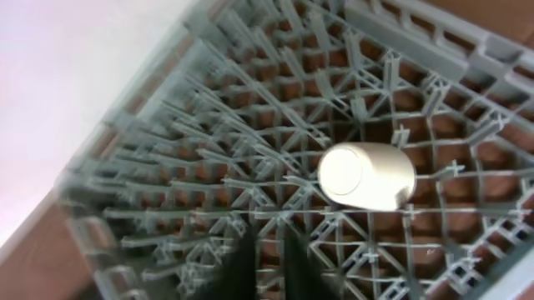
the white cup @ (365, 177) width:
6.0cm
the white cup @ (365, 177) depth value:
23.3cm
